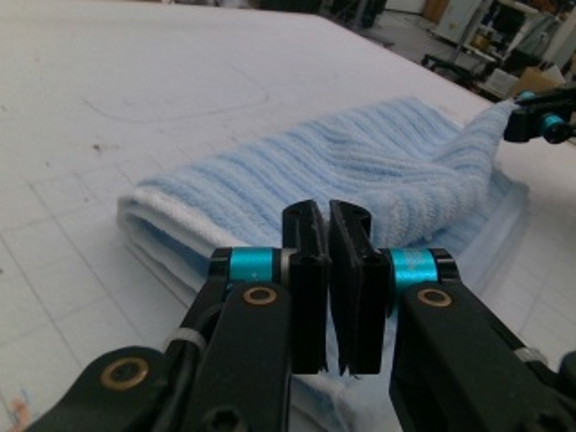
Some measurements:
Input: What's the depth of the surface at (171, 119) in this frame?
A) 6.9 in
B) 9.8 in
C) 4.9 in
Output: B)
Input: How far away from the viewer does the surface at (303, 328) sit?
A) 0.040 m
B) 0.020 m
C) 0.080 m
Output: C)
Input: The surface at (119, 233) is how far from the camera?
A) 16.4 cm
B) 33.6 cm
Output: A)
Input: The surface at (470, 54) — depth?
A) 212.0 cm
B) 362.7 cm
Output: B)
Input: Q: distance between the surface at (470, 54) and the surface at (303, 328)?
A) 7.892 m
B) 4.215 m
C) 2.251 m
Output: B)
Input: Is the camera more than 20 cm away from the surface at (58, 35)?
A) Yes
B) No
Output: A)
